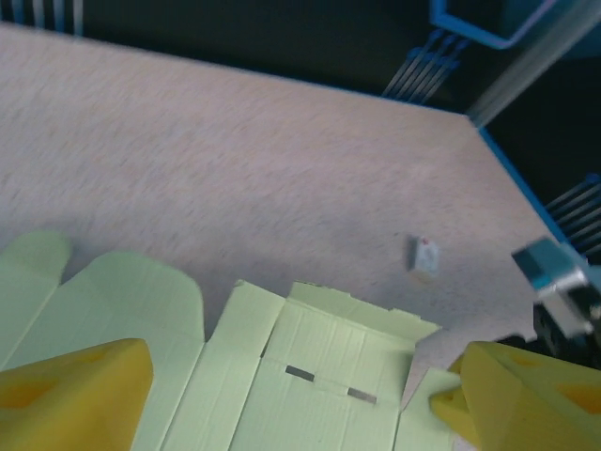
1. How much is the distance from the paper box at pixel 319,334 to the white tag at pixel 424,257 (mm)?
The distance is about 236 mm.
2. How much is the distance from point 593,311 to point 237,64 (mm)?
The distance is about 518 mm.
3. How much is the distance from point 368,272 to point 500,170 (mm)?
The distance is about 479 mm.
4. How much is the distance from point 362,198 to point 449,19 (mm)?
The distance is about 367 mm.
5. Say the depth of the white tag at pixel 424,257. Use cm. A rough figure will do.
Around 44 cm.
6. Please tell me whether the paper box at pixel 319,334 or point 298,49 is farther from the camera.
I'd go with point 298,49.
